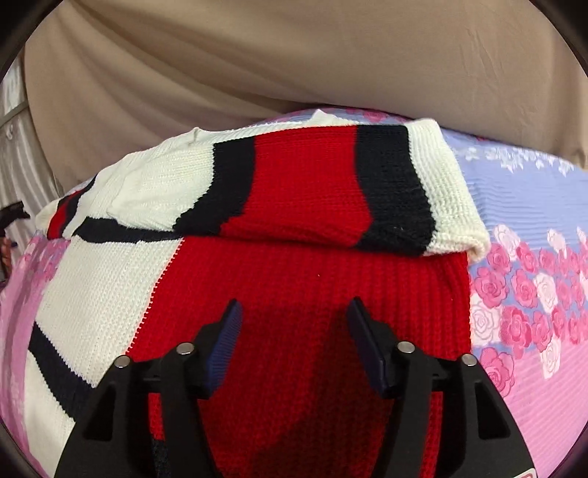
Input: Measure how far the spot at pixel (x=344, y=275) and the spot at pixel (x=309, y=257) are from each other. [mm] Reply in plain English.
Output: Straight-line distance, the spot at pixel (x=344, y=275) to the spot at pixel (x=309, y=257): 30mm.
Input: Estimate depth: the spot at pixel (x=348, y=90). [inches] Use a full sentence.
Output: Seen from the camera, the spot at pixel (x=348, y=90) lies at a depth of 10.1in.
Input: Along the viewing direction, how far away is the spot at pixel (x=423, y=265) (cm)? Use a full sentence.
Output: The camera is separated from the spot at pixel (x=423, y=265) by 14.3cm.
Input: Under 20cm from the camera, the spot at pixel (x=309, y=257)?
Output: Yes
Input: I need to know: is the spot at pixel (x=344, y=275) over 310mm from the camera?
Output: No
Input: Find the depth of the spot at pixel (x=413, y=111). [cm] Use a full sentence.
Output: Along the camera's viewing axis, the spot at pixel (x=413, y=111) is 25.5cm out.
